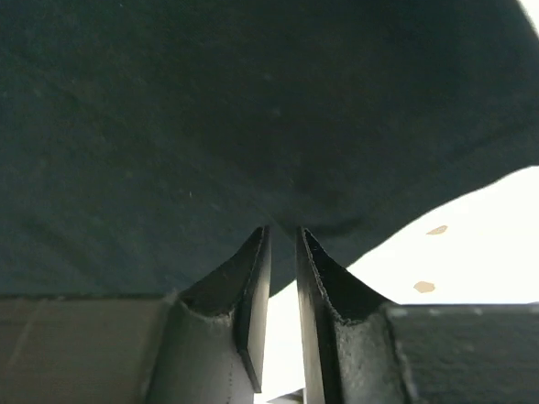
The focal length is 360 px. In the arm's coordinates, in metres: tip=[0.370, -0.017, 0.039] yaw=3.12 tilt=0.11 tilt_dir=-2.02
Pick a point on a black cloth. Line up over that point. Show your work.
Black cloth: pixel (177, 108)
Going straight down, the gripper lands at: (279, 187)
Error right in the image ≈ -0.038 m
Error up in the image ≈ 0.043 m
Image right, in the arm's axes = (cos(yaw), sin(yaw)) = (cos(3.12), sin(3.12)) = (-1.000, 0.022)
Image up, in the arm's axes = (-sin(yaw), cos(yaw)) = (-0.022, -1.000)
Move = error right × image right + error up × image up = -0.038 × (-1.000, 0.022) + 0.043 × (-0.022, -1.000) = (0.037, -0.044) m
New position = tip + move = (0.370, -0.017) + (0.037, -0.044) = (0.407, -0.061) m
Distance to move = √(0.037² + (-0.044)²) = 0.057 m
Lined up to begin with (within 0.02 m)? 0.057 ≥ 0.02, so no
